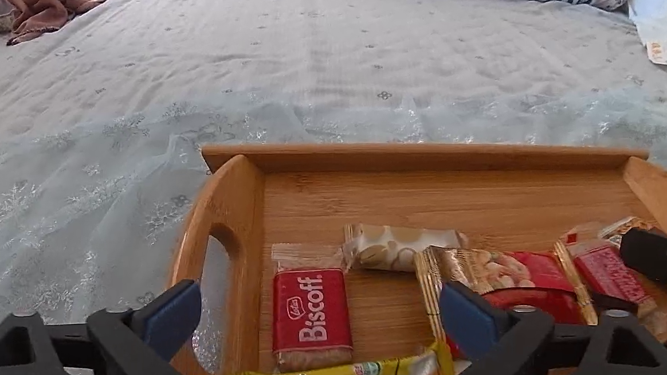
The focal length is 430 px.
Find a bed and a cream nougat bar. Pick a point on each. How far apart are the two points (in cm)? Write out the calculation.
Bed: pixel (269, 62), depth ≈ 47.9 cm
Cream nougat bar: pixel (401, 248), depth ≈ 21.4 cm
Gap across the image ≈ 20.0 cm
Depth gap = 47.9 - 21.4 = 26.5 cm
Total distance = sqrt(gap across the image^2 + depth gap^2) = sqrt(20.0^2 + 26.5^2) = 33.2 cm
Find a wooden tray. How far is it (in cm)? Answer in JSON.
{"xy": [418, 159], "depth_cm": 29.0}
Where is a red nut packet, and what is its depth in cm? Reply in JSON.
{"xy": [504, 271], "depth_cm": 17.4}
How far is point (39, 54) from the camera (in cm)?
53.3
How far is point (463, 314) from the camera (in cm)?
11.5
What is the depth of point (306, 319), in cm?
18.7
